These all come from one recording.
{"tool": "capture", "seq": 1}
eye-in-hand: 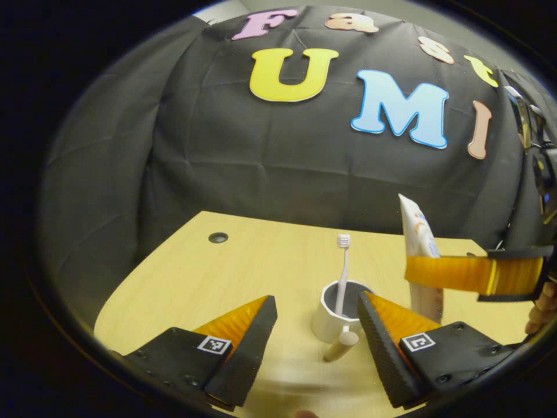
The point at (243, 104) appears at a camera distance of 0.525 metres.
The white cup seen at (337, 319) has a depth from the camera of 0.187 metres.
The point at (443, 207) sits 0.580 metres from the camera.
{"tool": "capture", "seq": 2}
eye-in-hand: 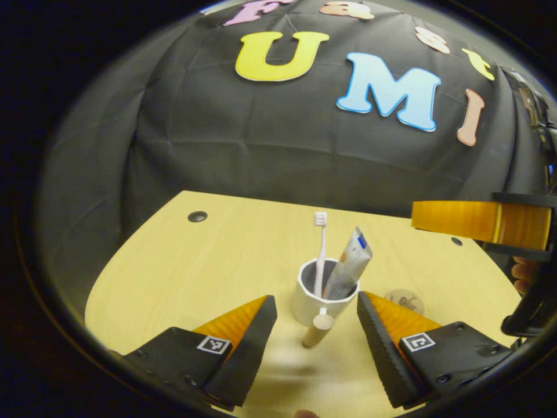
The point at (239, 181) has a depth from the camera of 0.638 metres.
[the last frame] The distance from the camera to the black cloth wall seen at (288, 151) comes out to 0.565 metres.
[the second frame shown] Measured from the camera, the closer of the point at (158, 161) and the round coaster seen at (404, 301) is the round coaster seen at (404, 301).
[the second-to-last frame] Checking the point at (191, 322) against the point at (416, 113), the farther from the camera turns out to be the point at (416, 113).
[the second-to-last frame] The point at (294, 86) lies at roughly 0.479 metres from the camera.
